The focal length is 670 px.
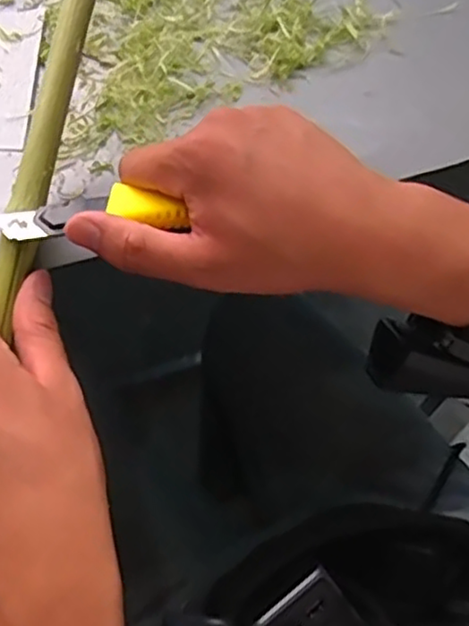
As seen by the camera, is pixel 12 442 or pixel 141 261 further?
pixel 141 261

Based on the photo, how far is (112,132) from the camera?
0.382 m

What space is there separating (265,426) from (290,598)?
10.95 inches

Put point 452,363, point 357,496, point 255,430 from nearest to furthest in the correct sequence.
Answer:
1. point 452,363
2. point 357,496
3. point 255,430

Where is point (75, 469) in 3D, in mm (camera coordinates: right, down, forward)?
(-60, 59, 250)

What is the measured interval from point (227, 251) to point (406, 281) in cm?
7.7

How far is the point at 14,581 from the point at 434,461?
41.1 centimetres

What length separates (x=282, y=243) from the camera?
0.287 metres

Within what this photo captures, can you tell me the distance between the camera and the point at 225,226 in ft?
0.944

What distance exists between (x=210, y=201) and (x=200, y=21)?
228 millimetres

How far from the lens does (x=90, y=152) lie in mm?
371

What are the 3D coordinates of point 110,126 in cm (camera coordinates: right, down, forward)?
(-7.3, -11.0, 38.4)

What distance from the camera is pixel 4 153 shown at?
14.24 inches

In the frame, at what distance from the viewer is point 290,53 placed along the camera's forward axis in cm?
43.6

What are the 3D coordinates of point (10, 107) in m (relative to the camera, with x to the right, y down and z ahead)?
(-0.135, -0.124, 0.385)

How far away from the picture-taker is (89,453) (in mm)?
259

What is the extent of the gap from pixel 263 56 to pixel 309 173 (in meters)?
0.182

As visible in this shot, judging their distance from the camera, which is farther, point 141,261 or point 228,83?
point 228,83

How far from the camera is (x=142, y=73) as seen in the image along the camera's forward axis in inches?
16.20

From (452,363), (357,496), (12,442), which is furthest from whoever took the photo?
(357,496)

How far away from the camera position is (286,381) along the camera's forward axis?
64.6cm

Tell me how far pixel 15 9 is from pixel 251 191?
27.6cm

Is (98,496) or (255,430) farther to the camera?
(255,430)
